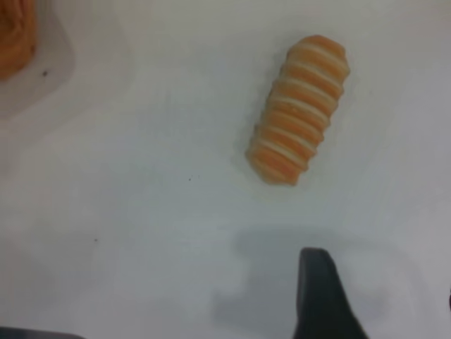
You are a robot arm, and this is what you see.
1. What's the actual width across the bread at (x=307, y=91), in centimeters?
6 cm.
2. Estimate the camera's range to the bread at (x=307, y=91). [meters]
0.38 m.
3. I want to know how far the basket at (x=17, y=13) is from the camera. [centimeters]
38 cm.
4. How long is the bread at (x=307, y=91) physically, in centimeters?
15 cm.
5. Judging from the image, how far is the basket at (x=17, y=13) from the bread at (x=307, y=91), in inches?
10 in.
